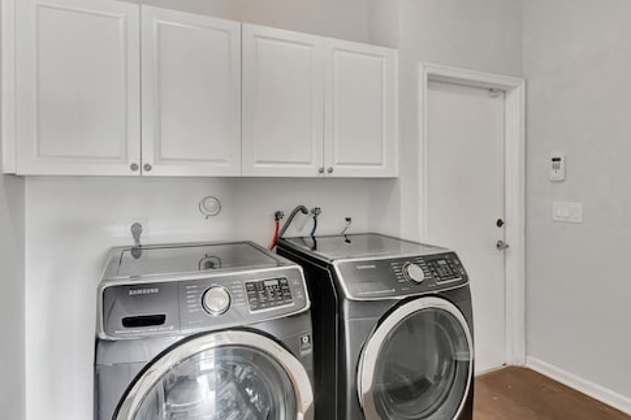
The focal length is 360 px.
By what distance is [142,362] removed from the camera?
1.08 m

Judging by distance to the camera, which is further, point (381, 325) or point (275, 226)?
point (275, 226)

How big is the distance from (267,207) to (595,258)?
6.67 feet

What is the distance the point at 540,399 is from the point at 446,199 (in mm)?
1321

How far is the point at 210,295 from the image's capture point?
3.97ft

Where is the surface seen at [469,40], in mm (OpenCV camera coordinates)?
(1004, -1125, 2398)

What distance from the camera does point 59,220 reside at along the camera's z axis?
1634 millimetres

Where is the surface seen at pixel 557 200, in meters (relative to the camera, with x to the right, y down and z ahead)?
(1.59, -0.07, 2.52)

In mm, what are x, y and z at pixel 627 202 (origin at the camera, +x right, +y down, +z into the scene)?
(1767, -53, 2203)

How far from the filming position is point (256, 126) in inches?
68.9

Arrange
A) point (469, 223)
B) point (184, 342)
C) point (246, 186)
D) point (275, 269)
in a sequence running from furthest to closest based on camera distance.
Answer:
1. point (469, 223)
2. point (246, 186)
3. point (275, 269)
4. point (184, 342)

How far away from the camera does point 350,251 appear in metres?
1.75

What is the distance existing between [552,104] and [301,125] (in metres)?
1.80

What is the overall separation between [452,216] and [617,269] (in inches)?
36.3

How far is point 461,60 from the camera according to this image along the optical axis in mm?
2364

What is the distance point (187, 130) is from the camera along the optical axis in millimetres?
1584

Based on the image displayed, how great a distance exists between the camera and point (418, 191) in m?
2.24

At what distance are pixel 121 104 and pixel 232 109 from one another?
19.2 inches

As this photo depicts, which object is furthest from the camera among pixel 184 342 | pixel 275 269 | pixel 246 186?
pixel 246 186

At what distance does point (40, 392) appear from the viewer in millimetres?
1660

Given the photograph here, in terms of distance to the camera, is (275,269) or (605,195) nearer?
(275,269)

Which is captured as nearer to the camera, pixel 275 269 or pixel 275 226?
pixel 275 269

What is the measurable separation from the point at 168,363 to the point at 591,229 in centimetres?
252
